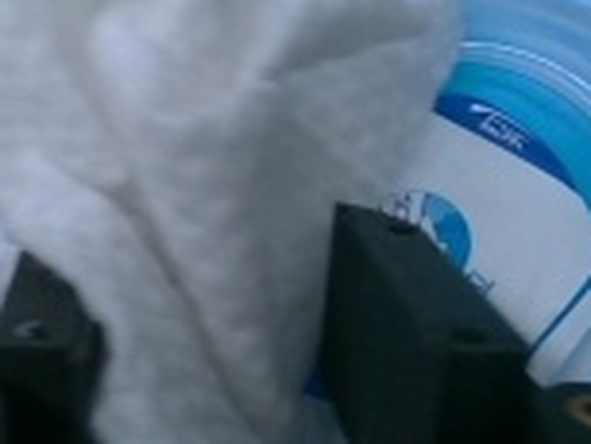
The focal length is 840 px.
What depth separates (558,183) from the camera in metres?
0.118

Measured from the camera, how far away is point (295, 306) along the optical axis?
0.096 metres

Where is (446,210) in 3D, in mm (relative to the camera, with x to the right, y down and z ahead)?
(18, -2, 111)

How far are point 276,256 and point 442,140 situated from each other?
1.19 inches

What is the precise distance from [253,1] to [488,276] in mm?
49

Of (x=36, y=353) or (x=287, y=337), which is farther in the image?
(x=287, y=337)

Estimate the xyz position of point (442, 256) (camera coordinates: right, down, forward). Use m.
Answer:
(0.014, 0.003, 0.088)

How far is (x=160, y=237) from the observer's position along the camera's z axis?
0.295 ft

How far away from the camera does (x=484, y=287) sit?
116mm

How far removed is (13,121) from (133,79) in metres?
0.015

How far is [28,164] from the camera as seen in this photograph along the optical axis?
9.1 cm

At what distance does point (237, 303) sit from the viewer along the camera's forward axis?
9.1 centimetres

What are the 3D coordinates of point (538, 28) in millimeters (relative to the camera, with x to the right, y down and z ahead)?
(32, -26, 122)

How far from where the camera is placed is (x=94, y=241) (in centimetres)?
8.7

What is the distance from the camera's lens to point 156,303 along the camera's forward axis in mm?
86

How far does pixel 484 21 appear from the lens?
0.406 feet

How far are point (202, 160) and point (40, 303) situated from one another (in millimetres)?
23
